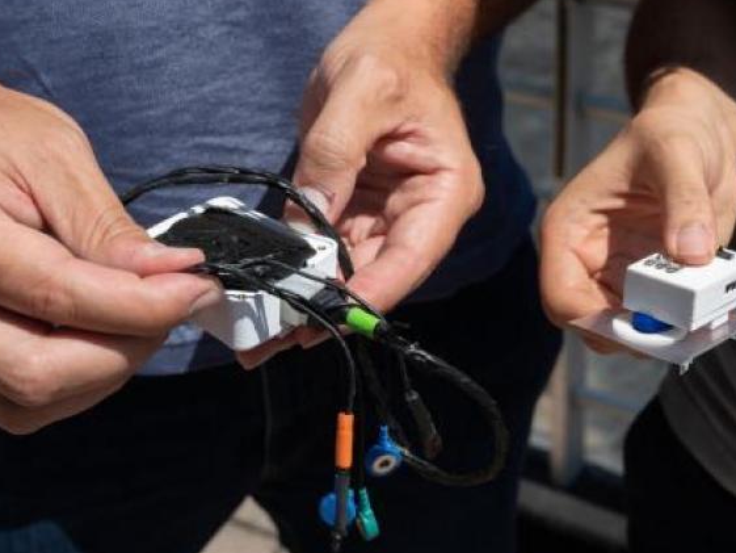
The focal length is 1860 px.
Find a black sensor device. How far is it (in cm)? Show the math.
Pixel: (240, 242)
Opposite edges: (167, 229), (314, 254)
Span in the image = sqrt((314 - 167)^2 + (254 - 229)^2) = 149 px
Physical span: about 6.4 cm
Distance from the camera = focal length * physical span / span in the image = 1860 * 6.4 / 149 = 79.9 cm
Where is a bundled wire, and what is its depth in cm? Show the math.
Pixel: (360, 323)
Opposite edges: (189, 168), (491, 478)
Span in the image = sqrt((491 - 189)^2 + (478 - 168)^2) = 433 px
Physical span: about 17.7 cm
Distance from the camera = focal length * physical span / span in the image = 1860 * 17.7 / 433 = 76.0 cm
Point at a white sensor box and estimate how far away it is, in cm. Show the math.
Pixel: (257, 306)
Opposite edges: (148, 231), (306, 318)
Span in the image = sqrt((306 - 148)^2 + (318 - 231)^2) = 180 px
Physical span: about 7.4 cm
Distance from the camera = focal length * physical span / span in the image = 1860 * 7.4 / 180 = 76.5 cm
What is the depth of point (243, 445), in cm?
98.3
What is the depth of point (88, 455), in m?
0.94
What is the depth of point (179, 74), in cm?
90.8
